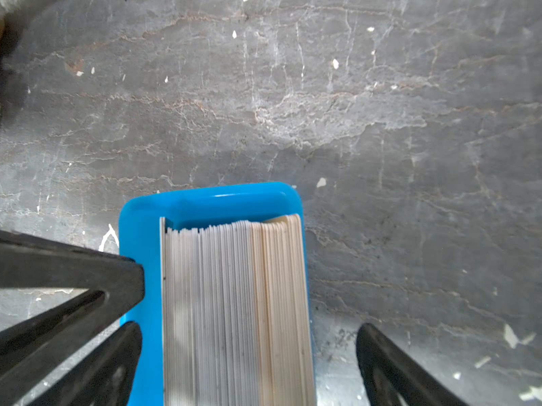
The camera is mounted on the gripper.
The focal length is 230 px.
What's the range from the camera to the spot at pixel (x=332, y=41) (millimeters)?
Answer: Looks like 147 mm.
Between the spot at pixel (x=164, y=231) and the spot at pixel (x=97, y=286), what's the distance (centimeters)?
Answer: roughly 3.1 cm
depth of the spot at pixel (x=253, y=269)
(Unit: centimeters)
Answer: 9.2 cm or so.
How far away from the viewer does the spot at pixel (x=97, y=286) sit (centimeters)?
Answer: Somewhere near 8.3 cm.
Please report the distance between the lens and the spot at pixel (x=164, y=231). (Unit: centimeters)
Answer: Depth: 9.9 cm.
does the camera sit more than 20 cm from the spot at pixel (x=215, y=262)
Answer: No
